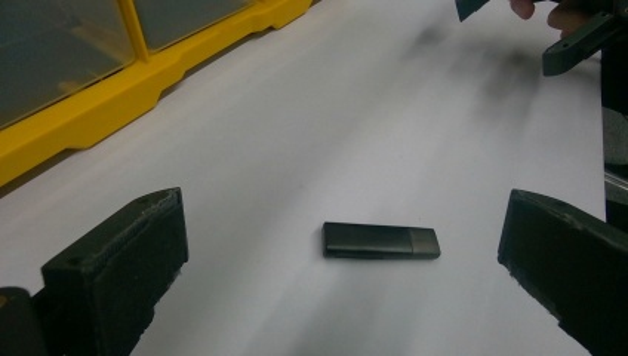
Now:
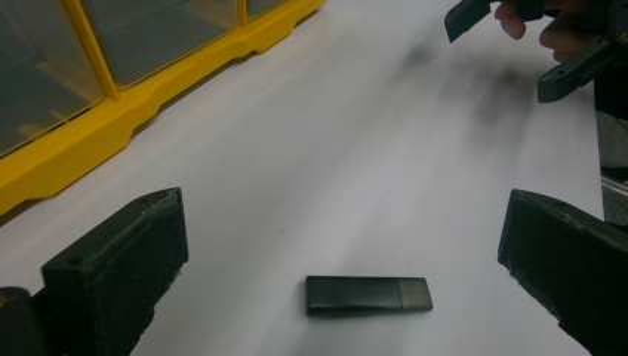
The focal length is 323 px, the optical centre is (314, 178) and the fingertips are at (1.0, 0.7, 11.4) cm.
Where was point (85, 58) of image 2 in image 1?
[121, 21]
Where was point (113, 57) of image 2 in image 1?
[145, 20]
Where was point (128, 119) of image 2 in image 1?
[156, 81]
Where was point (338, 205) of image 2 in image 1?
[352, 165]
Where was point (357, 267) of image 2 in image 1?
[371, 217]
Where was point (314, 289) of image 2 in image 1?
[331, 234]
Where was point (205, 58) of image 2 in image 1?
[227, 29]
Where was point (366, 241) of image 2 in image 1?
[379, 197]
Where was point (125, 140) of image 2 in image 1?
[154, 100]
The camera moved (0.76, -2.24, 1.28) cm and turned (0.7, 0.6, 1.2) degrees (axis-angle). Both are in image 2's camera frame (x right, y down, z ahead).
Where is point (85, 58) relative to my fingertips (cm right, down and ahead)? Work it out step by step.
Match in image 1: (121, 21)
Lens distortion: small
With the camera's turn undone = (121, 21) rotated by (-0.7, -0.6, -1.2) degrees = (114, 29)
Disparity in x = 114 − 85 = 29 px
Pixels from centre = 114 − 314 = -200 px
Depth = (focal length × move right − pixels from centre × move ahead) ÷ disparity = (323 × 0.76 − (-200) × 1.28) ÷ 29 = (245.48 − (-256)) ÷ 29 = 501.48 ÷ 29 = 17.3 cm
Right of the camera ≈ -12.4 cm
Down from the camera ≈ -6.5 cm
Offset = (right, down, depth) − fingertips = (-12.4, -6.5, 17.3) − (1.0, 0.7, 11.4) = (-13.4, -7.2, 5.9) cm
Between the fingers? no
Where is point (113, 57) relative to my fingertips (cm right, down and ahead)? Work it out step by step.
Match in image 1: (145, 20)
Lens distortion: small
With the camera's turn undone = (145, 20) rotated by (-0.7, -0.6, -1.2) degrees = (138, 28)
Disparity in y = 28 − 57 = -29 px
Pixels from centre = 28 − 178 = -150 px
Depth = (focal length × move down − pixels from centre × move ahead) ÷ disparity = (323 × (-2.24) − (-150) × 1.28) ÷ (-29) = (-723.52 − (-192)) ÷ (-29) = -531.52 ÷ (-29) = 18.3 cm
Right of the camera = (x − centre x) × depth ÷ focal length = (113 − 314) × 18.3 ÷ 323 = -11.4 cm
Down from the camera = (y − centre y) × depth ÷ focal length = (57 − 178) × 18.3 ÷ 323 = -6.9 cm
Offset = (right, down, depth) − fingertips = (-11.4, -6.9, 18.3) − (1.0, 0.7, 11.4) = (-12.4, -7.6, 6.9) cm
Between the fingers? no
